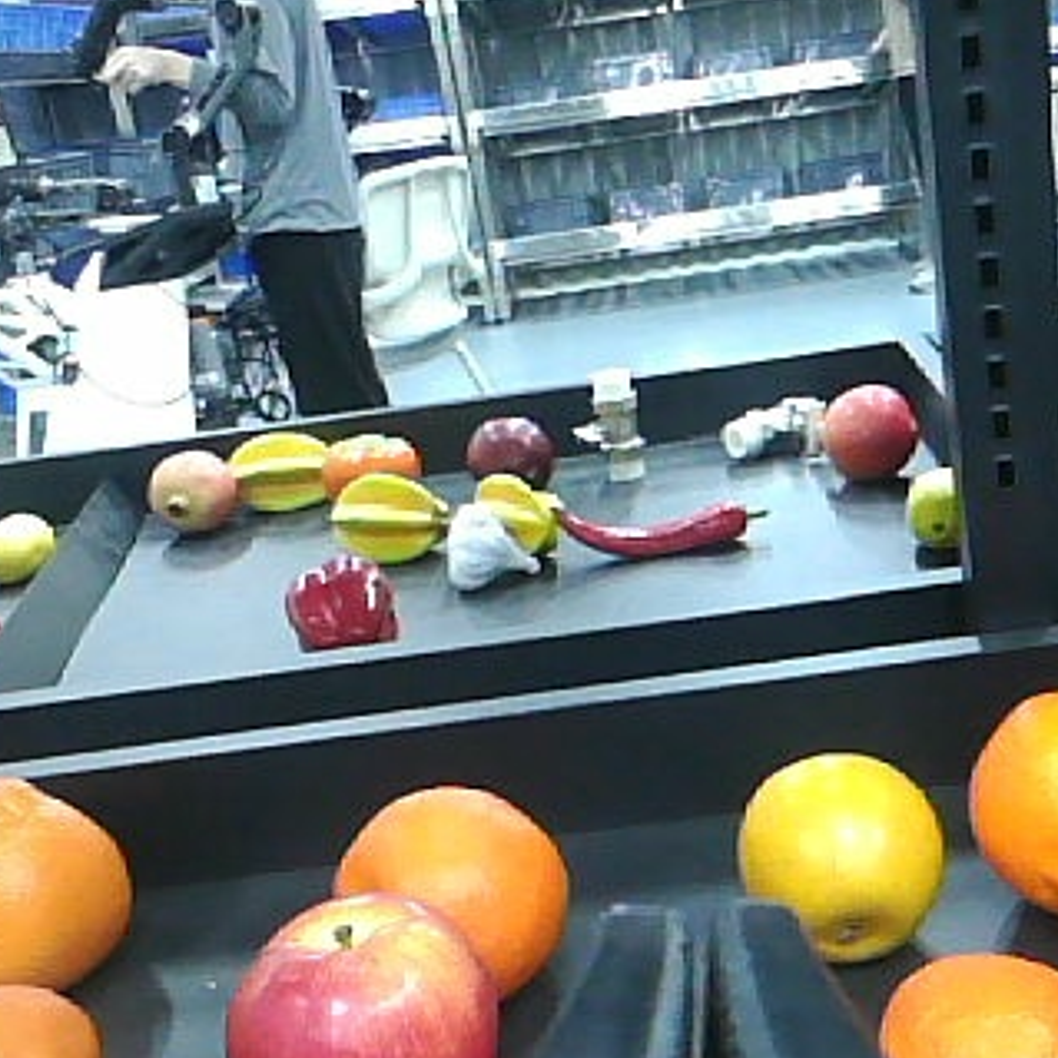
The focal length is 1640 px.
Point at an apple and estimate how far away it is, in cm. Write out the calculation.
Location: (366, 1016)
Endpoints: (227, 1036), (495, 1036)
Apparent span = 495 − 227 = 268 px
True span ≈ 9.3 cm
Depth = focal length × true span ÷ apparent span = 1640 × 9.3 ÷ 268 = 56.9 cm
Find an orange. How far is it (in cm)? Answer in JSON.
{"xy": [993, 1036], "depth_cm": 51.9}
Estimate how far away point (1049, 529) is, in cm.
83.1
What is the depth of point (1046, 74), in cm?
73.9
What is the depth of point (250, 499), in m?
1.568
